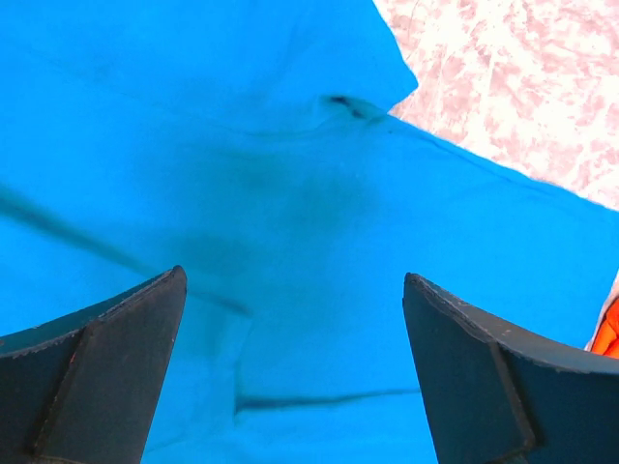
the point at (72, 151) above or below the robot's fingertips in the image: above
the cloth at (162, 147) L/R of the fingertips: left
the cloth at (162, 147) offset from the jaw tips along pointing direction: 83 mm
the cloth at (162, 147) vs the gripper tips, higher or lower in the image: higher
